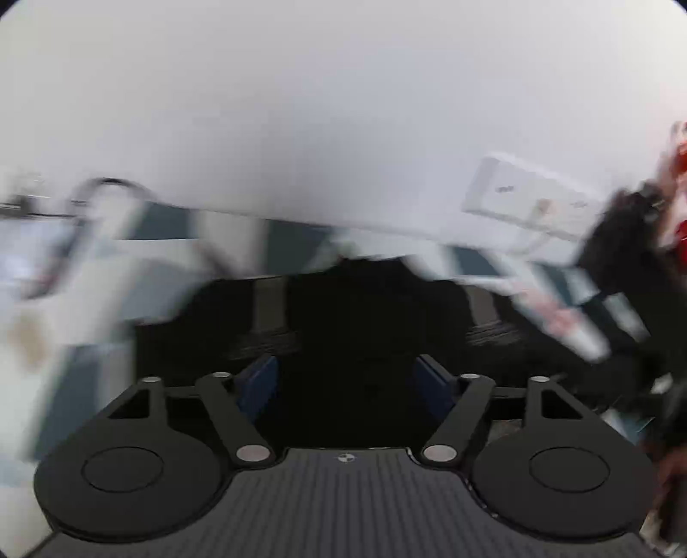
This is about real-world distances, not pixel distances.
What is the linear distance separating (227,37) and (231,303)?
311mm

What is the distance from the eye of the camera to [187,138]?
35.3cm

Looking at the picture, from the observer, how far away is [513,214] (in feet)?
1.552

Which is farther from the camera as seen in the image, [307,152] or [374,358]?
[307,152]

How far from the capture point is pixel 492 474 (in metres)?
0.051

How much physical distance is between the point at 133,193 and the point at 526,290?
60.4cm

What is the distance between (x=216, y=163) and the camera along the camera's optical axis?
0.385 meters

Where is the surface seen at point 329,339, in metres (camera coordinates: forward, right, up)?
(0.295, -0.016, -0.049)

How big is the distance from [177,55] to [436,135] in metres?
0.356

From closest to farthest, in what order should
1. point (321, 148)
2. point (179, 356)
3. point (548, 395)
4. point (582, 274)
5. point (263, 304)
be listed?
point (548, 395), point (179, 356), point (263, 304), point (321, 148), point (582, 274)

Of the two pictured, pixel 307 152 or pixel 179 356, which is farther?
pixel 307 152

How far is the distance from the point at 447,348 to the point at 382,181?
0.249 metres

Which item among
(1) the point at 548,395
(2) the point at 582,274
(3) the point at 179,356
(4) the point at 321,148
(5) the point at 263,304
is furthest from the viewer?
(2) the point at 582,274

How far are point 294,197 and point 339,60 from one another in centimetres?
20.0

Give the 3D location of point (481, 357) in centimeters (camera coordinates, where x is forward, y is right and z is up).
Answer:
(31.1, 14.2, -7.5)

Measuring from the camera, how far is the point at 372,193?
445 millimetres

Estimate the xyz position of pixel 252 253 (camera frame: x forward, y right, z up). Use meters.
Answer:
(0.371, -0.112, 0.038)

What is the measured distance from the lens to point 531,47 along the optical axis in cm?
29.1

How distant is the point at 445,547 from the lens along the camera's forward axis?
0.117 feet

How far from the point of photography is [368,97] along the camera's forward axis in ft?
1.147

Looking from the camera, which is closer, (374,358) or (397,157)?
(374,358)

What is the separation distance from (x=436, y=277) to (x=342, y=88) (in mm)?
268

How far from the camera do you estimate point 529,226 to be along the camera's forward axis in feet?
1.604
